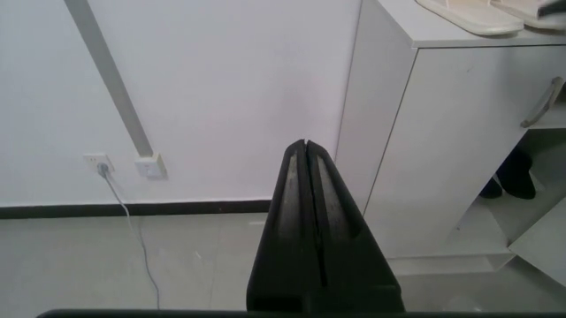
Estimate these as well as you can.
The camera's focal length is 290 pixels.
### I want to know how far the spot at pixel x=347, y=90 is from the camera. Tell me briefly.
Its depth is about 54.0cm.

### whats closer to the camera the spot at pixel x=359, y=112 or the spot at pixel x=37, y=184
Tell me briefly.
Pretty sure it's the spot at pixel x=359, y=112.

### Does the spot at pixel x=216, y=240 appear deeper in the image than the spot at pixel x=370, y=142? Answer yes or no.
yes

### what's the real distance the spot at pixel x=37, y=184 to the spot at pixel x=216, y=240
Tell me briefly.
I get 45.3cm.

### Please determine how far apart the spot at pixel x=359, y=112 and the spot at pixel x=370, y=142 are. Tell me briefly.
6.7cm

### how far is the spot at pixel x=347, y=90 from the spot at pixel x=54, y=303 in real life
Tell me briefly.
Somewhere around 80.6cm.

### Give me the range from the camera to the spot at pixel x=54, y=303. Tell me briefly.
65.6cm or so.

